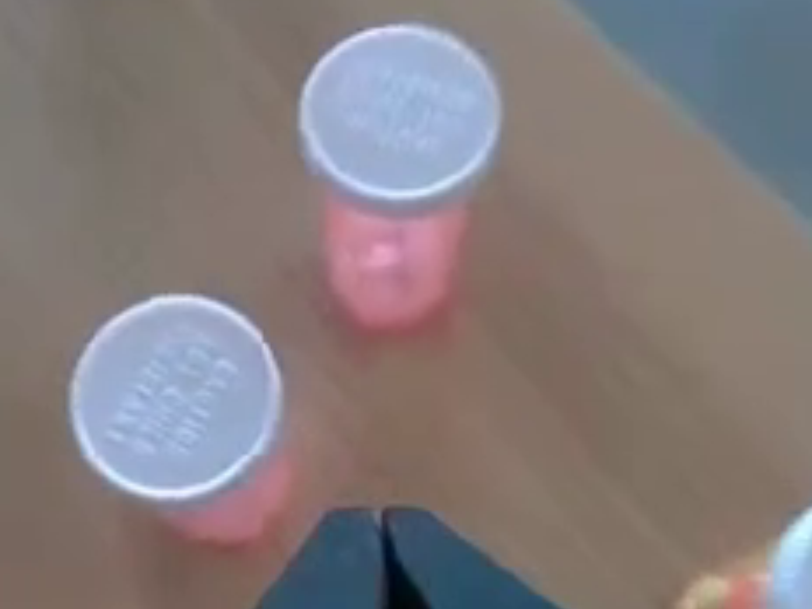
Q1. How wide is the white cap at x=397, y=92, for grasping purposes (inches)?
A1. 1.0 inches.

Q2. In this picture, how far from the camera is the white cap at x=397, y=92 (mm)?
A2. 151 millimetres.

